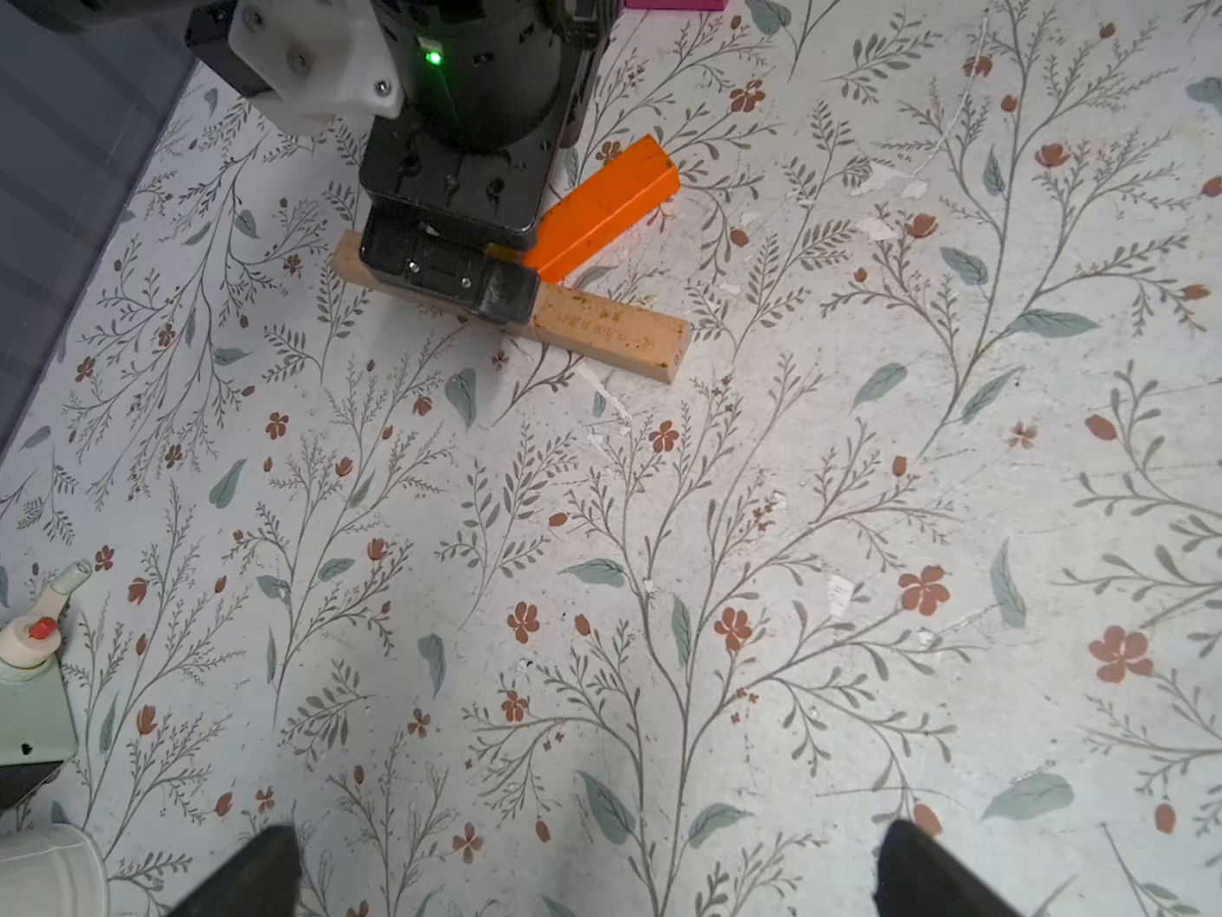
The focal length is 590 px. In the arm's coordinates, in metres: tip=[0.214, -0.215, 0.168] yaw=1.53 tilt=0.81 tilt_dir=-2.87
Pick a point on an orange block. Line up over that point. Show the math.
Orange block: pixel (621, 193)
Spot straight below the gripper: (705, 765)
Error right in the image ≈ -0.022 m
Error up in the image ≈ 0.253 m
Image right, in the arm's axes = (cos(yaw), sin(yaw)) = (cos(1.53), sin(1.53)) = (0.041, 0.999)
Image up, in the arm's axes = (-sin(yaw), cos(yaw)) = (-0.999, 0.041)
Move = error right * image right + error up * image up = -0.022 * (0.041, 0.999) + 0.253 * (-0.999, 0.041) = (-0.254, -0.012) m
Target = tip + move = (0.214, -0.215) + (-0.254, -0.012) = (-0.040, -0.227) m
Length of the move = sqrt((-0.254)^2 + (-0.012)^2) = 0.254 m
Already lined up (within 0.02 m)? 0.254 >= 0.02, so no
